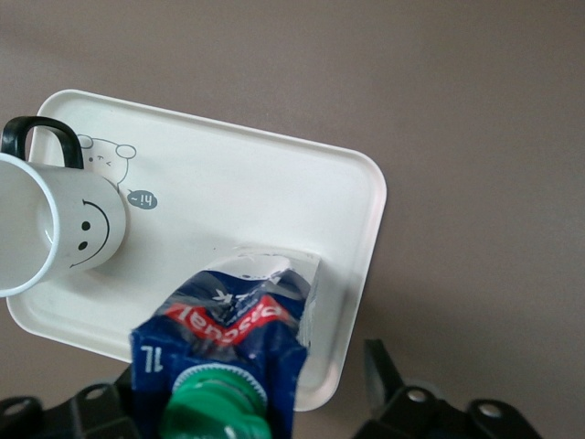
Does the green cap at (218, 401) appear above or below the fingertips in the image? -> In the image, the green cap at (218, 401) is below the fingertips.
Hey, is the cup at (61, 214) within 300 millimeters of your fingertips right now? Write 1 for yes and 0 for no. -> 1
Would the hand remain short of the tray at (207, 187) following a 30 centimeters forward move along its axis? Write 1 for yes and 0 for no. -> 0
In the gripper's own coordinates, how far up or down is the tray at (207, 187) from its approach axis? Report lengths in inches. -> The up/down offset of the tray at (207, 187) from the tool axis, in the gripper's frame, is 2.8 inches up.
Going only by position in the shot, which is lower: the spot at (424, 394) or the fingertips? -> The spot at (424, 394) is lower in the shot.
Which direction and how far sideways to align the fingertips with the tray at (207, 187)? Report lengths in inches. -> The horizontal offset in the image from the tool tip to the tray at (207, 187) is 2.4 inches left.
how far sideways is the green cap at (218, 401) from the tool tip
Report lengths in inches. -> Centering the tool tip on the green cap at (218, 401) calls for a sideways translation of 0.5 inches left.
